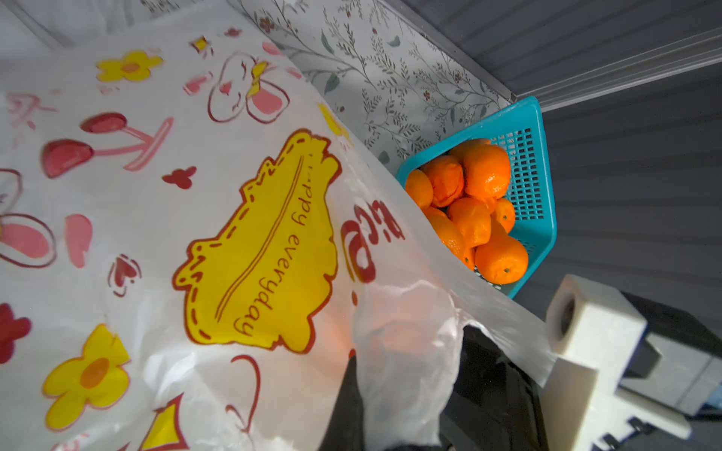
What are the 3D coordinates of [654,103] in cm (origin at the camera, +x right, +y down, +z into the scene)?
(51.8, -20.1, 44.4)

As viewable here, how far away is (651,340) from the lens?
0.292ft

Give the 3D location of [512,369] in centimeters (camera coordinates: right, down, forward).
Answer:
(9.1, 8.1, 15.1)

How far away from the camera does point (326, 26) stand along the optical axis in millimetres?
319

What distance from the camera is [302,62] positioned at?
0.304 meters

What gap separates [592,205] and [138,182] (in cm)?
68.8

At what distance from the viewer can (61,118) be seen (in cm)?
17.0

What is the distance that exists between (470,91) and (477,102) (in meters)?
0.026

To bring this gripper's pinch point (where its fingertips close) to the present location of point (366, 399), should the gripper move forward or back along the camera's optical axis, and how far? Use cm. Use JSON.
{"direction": "back", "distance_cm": 2.4}

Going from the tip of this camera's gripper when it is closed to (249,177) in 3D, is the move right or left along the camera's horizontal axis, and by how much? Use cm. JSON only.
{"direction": "left", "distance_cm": 8.1}

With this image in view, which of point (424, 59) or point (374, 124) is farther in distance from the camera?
point (424, 59)

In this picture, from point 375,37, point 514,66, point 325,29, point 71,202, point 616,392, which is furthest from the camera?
point 514,66

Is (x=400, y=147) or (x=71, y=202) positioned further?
(x=400, y=147)

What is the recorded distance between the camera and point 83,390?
0.163 metres

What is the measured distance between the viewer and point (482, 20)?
420mm

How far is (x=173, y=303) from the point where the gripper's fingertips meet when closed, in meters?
0.138

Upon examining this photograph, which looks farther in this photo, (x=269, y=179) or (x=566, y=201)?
(x=566, y=201)

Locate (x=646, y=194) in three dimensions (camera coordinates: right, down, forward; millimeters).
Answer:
(497, -50, 438)

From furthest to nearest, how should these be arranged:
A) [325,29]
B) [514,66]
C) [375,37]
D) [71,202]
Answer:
[514,66] → [375,37] → [325,29] → [71,202]

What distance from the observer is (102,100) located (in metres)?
0.181

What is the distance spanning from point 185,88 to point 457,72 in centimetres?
44.1

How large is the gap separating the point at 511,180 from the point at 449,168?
20.6 centimetres

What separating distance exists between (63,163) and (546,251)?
24.50 inches

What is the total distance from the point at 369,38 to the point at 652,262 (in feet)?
1.869

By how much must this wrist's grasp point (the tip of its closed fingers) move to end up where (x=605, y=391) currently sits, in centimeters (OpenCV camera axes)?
(9.5, 1.0, 0.3)

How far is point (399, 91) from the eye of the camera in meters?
0.391

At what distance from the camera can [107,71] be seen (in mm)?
192
